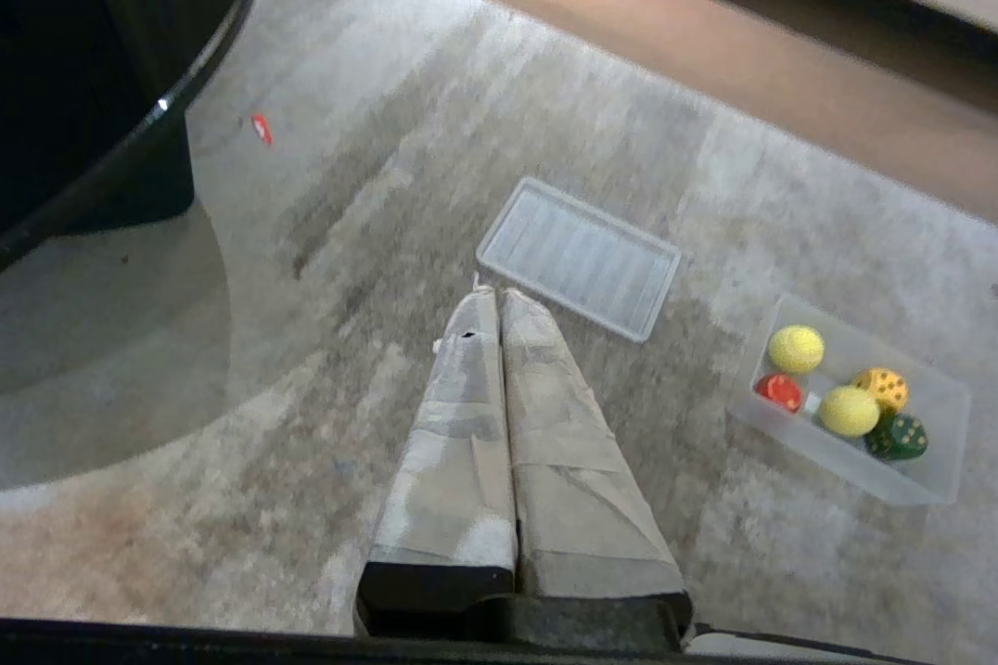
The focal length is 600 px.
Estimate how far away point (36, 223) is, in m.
0.317
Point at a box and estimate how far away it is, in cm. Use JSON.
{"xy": [919, 480], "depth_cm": 77.3}
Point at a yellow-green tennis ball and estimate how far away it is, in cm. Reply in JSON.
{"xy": [796, 343], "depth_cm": 81.1}
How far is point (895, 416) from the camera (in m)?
0.784
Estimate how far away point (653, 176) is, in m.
0.996
